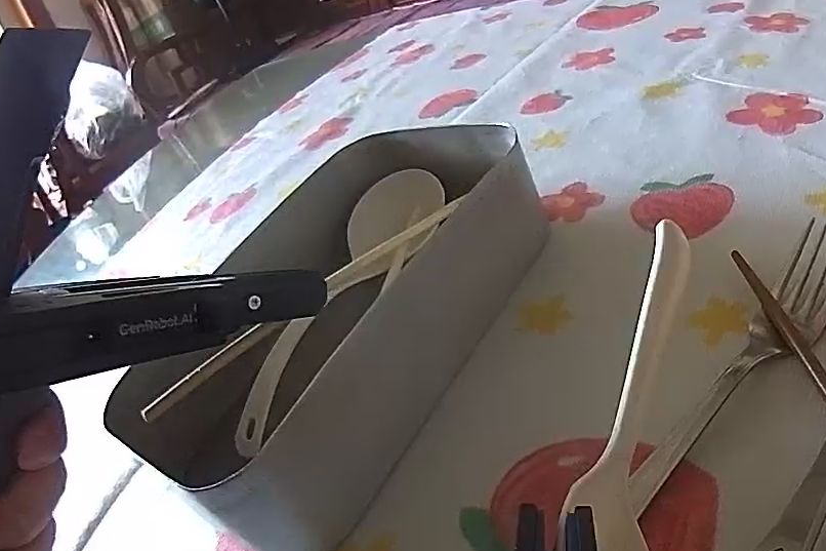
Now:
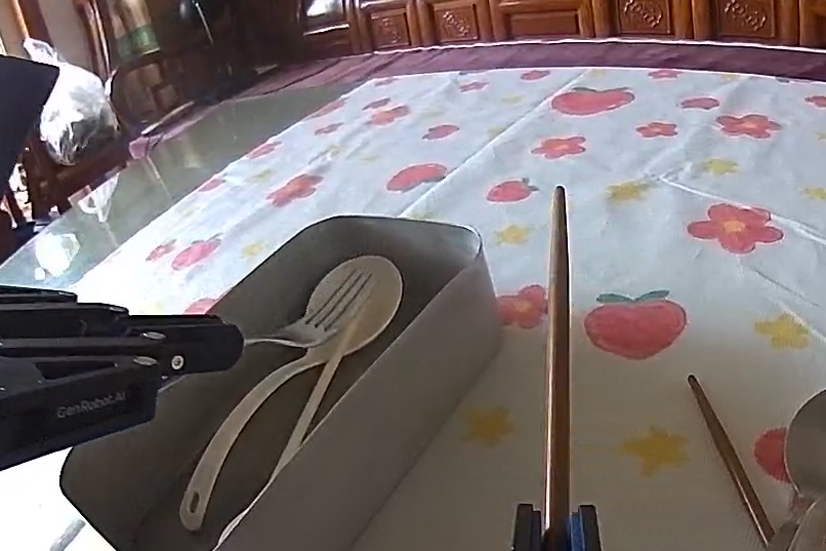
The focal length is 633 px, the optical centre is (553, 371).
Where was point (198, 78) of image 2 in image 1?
[218, 55]
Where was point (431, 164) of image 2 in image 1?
[462, 90]
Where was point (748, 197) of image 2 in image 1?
[784, 85]
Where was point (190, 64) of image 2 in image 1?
[208, 43]
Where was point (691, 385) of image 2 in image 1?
[746, 257]
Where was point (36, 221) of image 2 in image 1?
[72, 215]
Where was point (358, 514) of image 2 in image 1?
[411, 413]
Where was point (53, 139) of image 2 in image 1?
[80, 135]
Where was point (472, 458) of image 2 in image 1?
[527, 348]
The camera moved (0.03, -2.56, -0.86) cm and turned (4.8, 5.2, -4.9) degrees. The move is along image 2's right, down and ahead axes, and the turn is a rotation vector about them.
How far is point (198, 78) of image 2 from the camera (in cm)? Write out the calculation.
In image 1: (218, 55)
Lens distortion: too large to triangulate
Depth ≈ 153.0 cm
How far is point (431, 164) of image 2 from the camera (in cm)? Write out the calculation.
In image 1: (462, 90)
Lens distortion: too large to triangulate
Depth ≈ 49.9 cm
